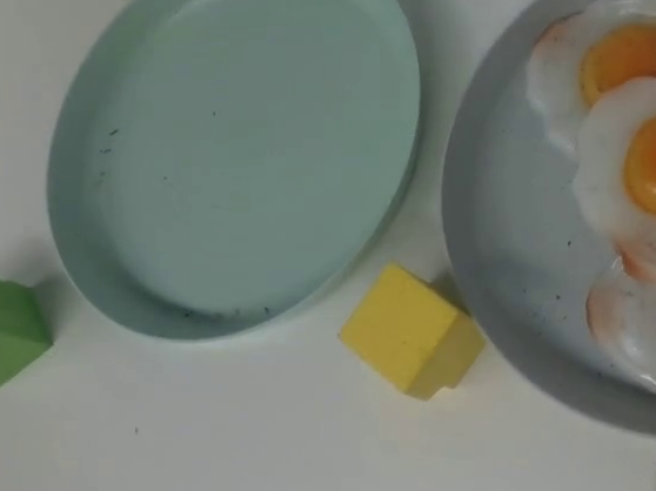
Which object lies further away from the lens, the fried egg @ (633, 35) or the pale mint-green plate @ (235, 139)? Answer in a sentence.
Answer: When the fried egg @ (633, 35) and the pale mint-green plate @ (235, 139) are compared by camera distance, the farther is the pale mint-green plate.
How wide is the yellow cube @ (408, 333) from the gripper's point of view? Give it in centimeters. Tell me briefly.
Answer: Width-wise, the yellow cube @ (408, 333) comes in at 4.6 centimeters.
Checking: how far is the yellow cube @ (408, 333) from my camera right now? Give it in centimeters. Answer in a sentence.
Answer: Looking through the camera, the yellow cube @ (408, 333) is about 37.1 centimeters away.
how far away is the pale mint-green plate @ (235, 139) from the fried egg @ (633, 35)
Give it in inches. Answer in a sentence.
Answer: The fried egg @ (633, 35) and the pale mint-green plate @ (235, 139) are 7.1 inches apart.
